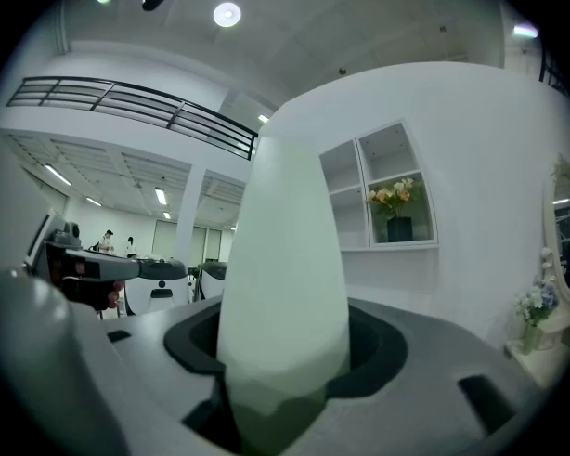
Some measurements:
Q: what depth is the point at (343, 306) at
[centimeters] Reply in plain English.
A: The point at (343, 306) sits 6.9 cm from the camera.
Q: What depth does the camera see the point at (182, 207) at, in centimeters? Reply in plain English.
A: The distance between the lens and the point at (182, 207) is 159.2 cm.
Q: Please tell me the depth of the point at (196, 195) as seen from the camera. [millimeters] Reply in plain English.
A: Looking through the camera, the point at (196, 195) is about 1726 mm away.
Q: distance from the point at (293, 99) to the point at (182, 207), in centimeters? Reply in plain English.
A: The point at (182, 207) lies at a distance from the point at (293, 99) of about 233.3 cm.
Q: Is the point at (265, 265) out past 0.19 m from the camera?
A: No.
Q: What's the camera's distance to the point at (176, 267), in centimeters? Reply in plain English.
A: Along the camera's viewing axis, the point at (176, 267) is 97.3 cm out.
